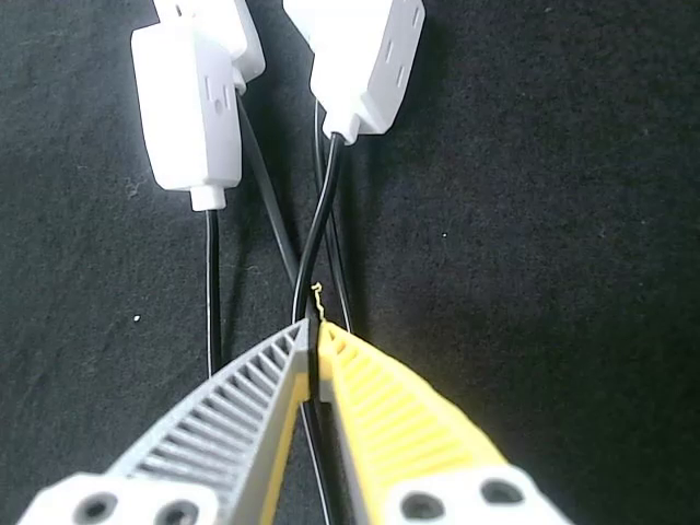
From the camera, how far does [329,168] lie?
0.506 feet

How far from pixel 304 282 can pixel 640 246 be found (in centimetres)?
9.3

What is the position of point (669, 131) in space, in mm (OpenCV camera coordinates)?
(91, -34, 137)

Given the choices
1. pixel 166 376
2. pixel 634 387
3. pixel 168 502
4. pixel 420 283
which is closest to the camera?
pixel 168 502

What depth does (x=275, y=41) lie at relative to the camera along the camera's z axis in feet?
0.610

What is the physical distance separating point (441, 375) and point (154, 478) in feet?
0.278

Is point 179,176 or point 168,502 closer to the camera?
point 168,502

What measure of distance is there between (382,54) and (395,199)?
4.3cm

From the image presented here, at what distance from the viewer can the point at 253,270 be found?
168 millimetres

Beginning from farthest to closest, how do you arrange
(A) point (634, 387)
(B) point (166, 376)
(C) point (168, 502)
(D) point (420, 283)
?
(B) point (166, 376) > (D) point (420, 283) > (A) point (634, 387) > (C) point (168, 502)

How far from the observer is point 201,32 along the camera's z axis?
6.02 inches

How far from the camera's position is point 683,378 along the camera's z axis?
123mm

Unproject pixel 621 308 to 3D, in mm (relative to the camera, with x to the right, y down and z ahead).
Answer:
(74, 14, 131)

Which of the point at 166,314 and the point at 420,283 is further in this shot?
the point at 166,314

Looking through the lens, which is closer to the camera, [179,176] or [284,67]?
[179,176]

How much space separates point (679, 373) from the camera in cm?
12.4

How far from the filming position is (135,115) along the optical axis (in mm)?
202

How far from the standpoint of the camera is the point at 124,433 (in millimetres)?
170

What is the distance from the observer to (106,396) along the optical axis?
175 mm

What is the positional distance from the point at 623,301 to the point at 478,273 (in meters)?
0.037

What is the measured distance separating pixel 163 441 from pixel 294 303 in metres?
0.068

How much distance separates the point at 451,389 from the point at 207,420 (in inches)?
2.85

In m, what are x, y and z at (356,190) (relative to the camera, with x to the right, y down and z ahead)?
(0.006, -0.021, 0.162)
